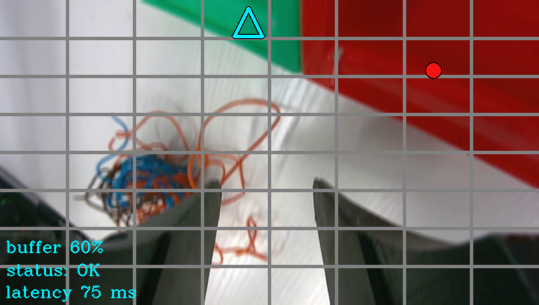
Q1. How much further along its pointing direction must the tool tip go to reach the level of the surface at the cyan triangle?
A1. 4.0 cm.

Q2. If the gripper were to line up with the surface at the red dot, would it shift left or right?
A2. Right.

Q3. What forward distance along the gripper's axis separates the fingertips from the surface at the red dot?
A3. 1.1 cm.

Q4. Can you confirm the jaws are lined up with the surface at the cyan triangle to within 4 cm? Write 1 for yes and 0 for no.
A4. 0

